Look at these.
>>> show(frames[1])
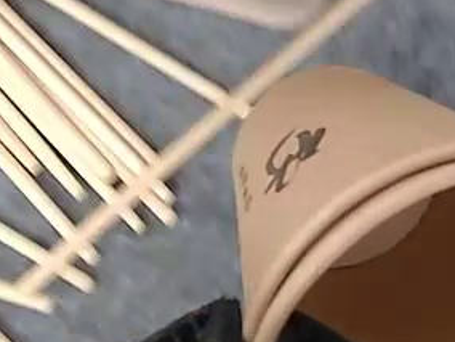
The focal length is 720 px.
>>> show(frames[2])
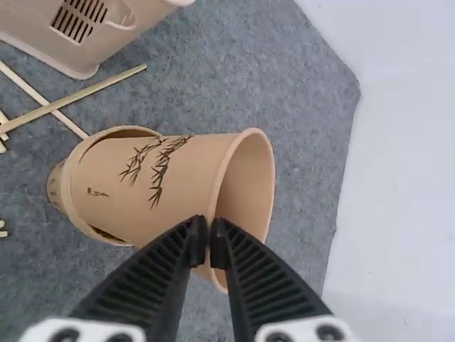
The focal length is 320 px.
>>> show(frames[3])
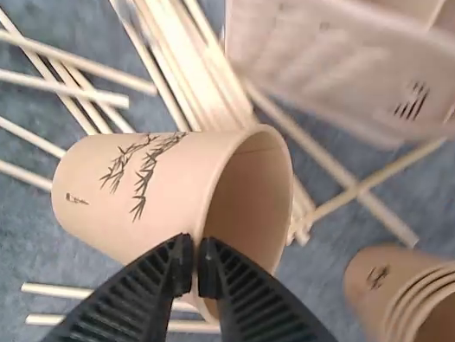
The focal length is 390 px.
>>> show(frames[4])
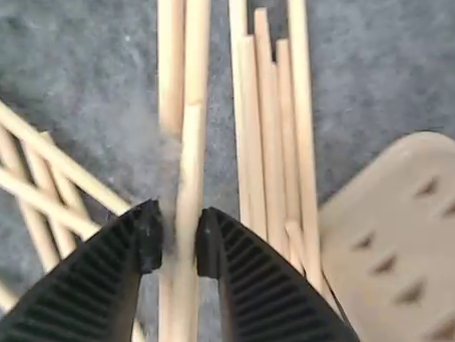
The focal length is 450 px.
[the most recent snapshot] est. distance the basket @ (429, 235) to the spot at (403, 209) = 1.8 cm.
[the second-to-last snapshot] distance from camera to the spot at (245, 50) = 20.4 cm.
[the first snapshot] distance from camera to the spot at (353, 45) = 27.2 cm.
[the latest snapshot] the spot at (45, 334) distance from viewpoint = 8.3 cm.
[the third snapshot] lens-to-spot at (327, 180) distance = 27.1 cm.
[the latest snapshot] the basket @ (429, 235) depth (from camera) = 13.0 cm.
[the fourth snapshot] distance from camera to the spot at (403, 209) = 14.7 cm.
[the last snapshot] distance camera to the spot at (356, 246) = 15.1 cm.
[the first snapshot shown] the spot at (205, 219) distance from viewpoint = 27.0 cm.
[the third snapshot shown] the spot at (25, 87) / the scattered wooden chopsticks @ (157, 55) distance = 9.0 cm.
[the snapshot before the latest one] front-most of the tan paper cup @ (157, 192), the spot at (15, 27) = The tan paper cup @ (157, 192).
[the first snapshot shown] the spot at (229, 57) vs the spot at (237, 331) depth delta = 14.7 cm.
